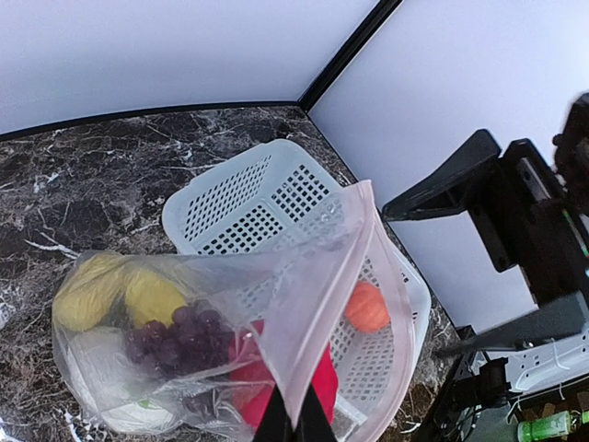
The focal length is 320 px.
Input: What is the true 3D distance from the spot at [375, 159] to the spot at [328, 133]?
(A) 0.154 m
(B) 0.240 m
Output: A
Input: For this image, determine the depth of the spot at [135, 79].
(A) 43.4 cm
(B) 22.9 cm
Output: A
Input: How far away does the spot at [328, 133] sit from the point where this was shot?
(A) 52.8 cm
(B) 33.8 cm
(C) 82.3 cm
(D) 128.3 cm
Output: C
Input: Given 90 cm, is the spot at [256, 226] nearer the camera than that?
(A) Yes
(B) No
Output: A
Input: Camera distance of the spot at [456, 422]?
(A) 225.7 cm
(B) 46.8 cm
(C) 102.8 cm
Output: B
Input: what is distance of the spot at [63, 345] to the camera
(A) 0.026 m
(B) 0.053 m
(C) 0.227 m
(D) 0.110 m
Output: C
